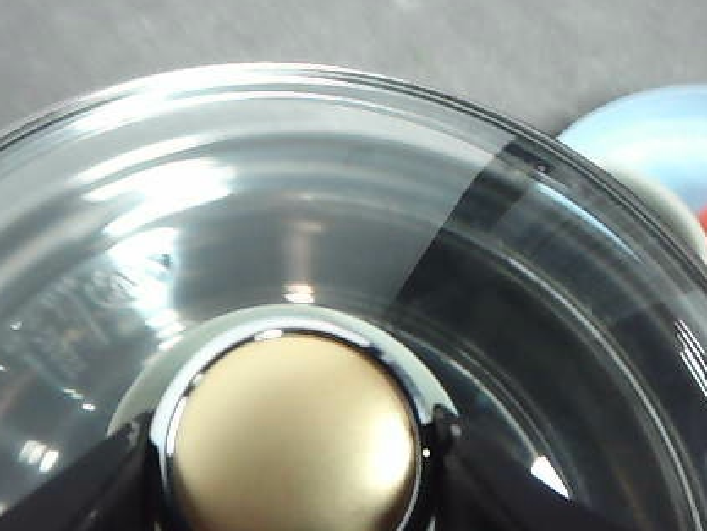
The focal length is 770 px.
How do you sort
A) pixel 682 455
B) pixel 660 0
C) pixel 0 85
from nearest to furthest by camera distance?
pixel 682 455
pixel 0 85
pixel 660 0

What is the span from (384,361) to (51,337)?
0.094m

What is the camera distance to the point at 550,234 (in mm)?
182

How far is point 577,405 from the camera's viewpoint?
182mm

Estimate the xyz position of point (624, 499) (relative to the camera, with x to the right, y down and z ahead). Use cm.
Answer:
(6.1, 5.3, 17.8)

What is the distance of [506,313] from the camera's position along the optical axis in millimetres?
186

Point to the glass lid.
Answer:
[78,261]

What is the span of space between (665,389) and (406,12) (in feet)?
0.996

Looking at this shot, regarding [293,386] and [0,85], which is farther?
[0,85]

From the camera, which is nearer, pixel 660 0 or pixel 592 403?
pixel 592 403

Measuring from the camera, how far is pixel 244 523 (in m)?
0.114

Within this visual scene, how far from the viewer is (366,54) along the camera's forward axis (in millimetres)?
414

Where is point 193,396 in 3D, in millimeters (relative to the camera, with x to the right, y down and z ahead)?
(-25, 21, 119)

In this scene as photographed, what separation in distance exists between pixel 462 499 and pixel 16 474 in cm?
11.5

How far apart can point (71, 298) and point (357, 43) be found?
11.01 inches

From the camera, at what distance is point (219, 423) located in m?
0.117

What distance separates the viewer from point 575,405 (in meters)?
0.183

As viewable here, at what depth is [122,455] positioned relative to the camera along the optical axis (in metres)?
0.108
